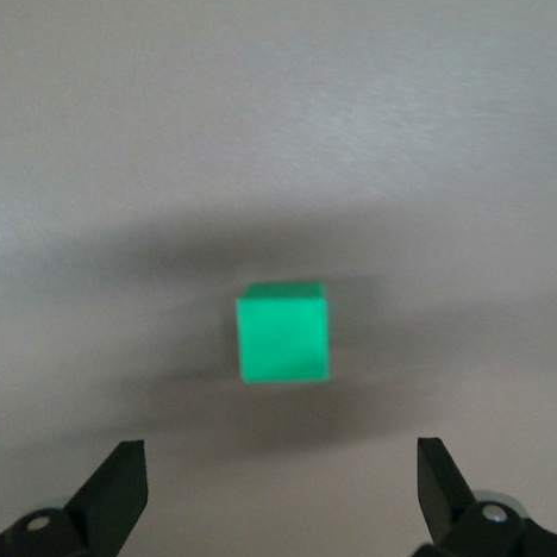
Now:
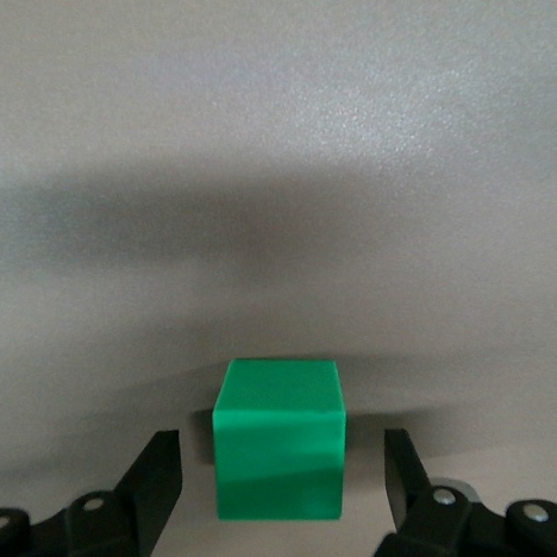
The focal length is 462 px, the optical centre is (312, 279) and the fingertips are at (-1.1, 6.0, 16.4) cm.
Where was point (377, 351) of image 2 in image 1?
[362, 274]
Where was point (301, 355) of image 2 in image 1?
[298, 278]
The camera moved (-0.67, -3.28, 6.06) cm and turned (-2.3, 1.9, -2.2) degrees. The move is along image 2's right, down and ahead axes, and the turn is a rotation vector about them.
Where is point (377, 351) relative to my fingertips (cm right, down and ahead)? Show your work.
Same point in image 1: (362, 274)
Lens distortion: small
Without the rotation = (362, 274) rotated by (2.3, -1.9, 2.2) degrees = (347, 257)
Shift in y = 257 - 351 = -94 px
Pixels from centre = 257 - 279 = -22 px
Depth = (focal length * move down - pixels from centre * move ahead) / shift = (462 * (-3.28) - (-22) * 6.06) / (-94) = (-1515.36 - (-133.32)) / (-94) = -1382.04 / (-94) = 14.7 cm
Right of the camera = (x - centre x) * depth / focal length = (377 - 312) * 14.7 / 462 = 2.1 cm
Down from the camera = (y - centre y) * depth / focal length = (351 - 279) * 14.7 / 462 = 2.3 cm
From the fingertips = (right, down, depth) - fingertips = (2.1, 2.3, 14.7) - (-1.1, 6.0, 16.4) = (3.2, -3.7, -1.7) cm
If I closed now, would that point be between the fingertips? no
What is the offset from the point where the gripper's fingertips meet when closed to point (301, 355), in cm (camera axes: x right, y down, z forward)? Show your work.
Same point in image 1: (298, 278)
Lens distortion: small
Without the rotation = (298, 278) rotated by (2.3, -1.9, 2.2) degrees = (283, 259)
Shift in y = 259 - 355 = -96 px
Pixels from centre = 259 - 279 = -20 px
Depth = (focal length * move down - pixels from centre * move ahead) / shift = (462 * (-3.28) - (-20) * 6.06) / (-96) = (-1515.36 - (-121.2)) / (-96) = -1394.16 / (-96) = 14.5 cm
Right of the camera = (x - centre x) * depth / focal length = (301 - 312) * 14.5 / 462 = -0.3 cm
Down from the camera = (y - centre y) * depth / focal length = (355 - 279) * 14.5 / 462 = 2.4 cm
From the fingertips = (right, down, depth) - fingertips = (-0.3, 2.4, 14.5) - (-1.1, 6.0, 16.4) = (0.8, -3.6, -1.9) cm
If I closed now, would that point be between the fingertips? no
